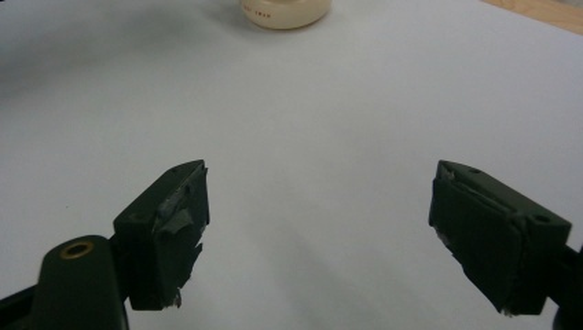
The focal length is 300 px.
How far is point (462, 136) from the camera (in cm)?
21.9
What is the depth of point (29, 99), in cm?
27.4
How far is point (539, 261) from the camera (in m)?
0.07
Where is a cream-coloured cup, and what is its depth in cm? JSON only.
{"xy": [286, 14], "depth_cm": 29.9}
